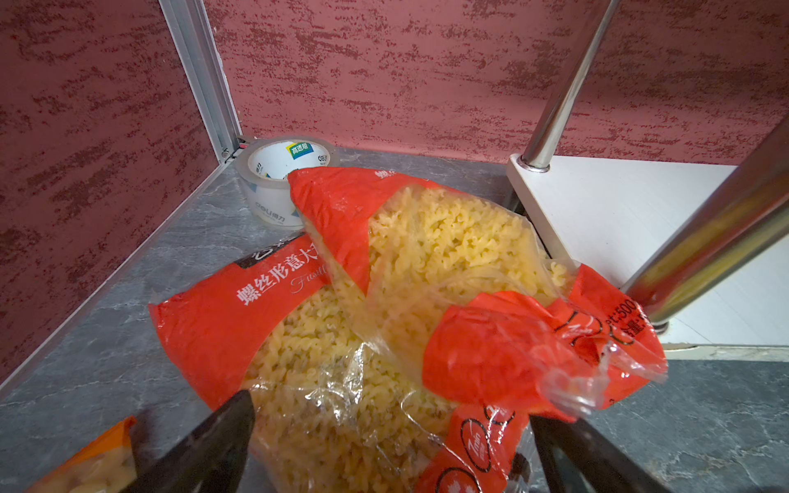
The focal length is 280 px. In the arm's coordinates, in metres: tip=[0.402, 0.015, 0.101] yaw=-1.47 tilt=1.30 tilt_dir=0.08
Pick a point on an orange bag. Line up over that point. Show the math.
Orange bag: pixel (502, 346)
Where the gripper would land: (381, 453)
Error right in the picture ≈ 0.028 m
Error up in the picture ≈ 0.002 m
Picture right, in the arm's axes = (cos(yaw), sin(yaw)) = (cos(-1.47), sin(-1.47)) = (0.101, -0.995)
Picture up, in the arm's axes = (-sin(yaw), cos(yaw)) = (0.995, 0.101)
Move = error right × picture right + error up × picture up = 0.028 × (0.101, -0.995) + 0.002 × (0.995, 0.101) = (0.005, -0.028) m
New position = tip + move = (0.402, 0.015) + (0.005, -0.028) = (0.407, -0.013) m
Length of the move = √(0.005² + (-0.028)²) = 0.028 m
Lined up before moving (within 0.02 m)? 0.028 ≥ 0.02, so no
